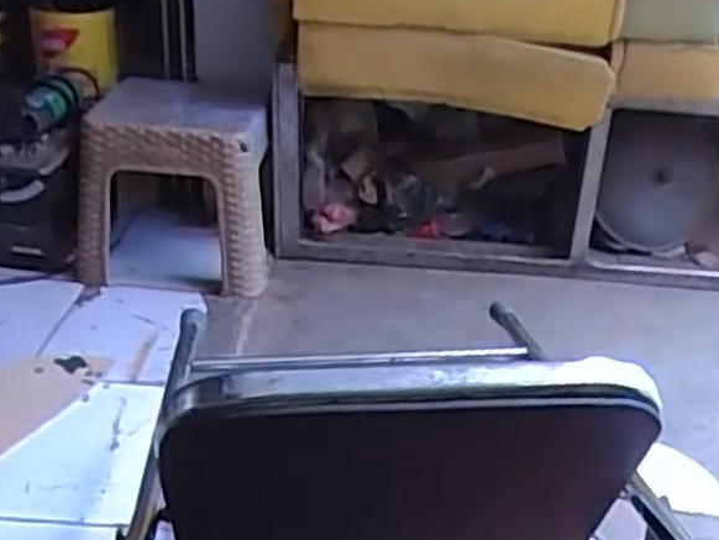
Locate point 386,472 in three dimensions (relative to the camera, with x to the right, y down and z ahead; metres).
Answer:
(0.022, 0.155, 0.692)

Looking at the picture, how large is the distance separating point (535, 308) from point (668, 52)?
0.508 metres

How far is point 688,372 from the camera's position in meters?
1.466

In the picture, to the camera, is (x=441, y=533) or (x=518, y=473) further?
(x=441, y=533)

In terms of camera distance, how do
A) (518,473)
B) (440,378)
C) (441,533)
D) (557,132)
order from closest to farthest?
(440,378), (518,473), (441,533), (557,132)

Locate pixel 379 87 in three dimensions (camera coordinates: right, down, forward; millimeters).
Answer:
(40, -320, 1616)

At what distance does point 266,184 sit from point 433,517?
3.206 ft

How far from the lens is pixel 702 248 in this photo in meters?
1.824

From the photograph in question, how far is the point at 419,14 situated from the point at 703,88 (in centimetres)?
53.7

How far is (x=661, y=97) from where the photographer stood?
63.24 inches

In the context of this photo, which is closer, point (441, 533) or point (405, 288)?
point (441, 533)

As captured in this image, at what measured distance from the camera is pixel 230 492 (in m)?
0.698

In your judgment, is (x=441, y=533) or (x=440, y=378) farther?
(x=441, y=533)

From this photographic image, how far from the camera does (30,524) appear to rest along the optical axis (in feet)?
3.682

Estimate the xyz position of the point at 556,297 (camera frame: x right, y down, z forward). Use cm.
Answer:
(37.4, 5.2, 168.4)

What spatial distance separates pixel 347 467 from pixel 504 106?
1.064 metres

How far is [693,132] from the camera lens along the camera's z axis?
1675 millimetres

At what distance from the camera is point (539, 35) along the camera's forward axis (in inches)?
59.91

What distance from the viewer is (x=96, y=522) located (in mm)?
1129

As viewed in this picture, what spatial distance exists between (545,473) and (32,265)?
1.184 metres

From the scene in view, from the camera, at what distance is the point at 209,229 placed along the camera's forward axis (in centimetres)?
184.0

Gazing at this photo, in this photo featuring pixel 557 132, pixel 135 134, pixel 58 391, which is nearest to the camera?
pixel 58 391

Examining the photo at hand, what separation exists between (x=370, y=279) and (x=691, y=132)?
671 millimetres
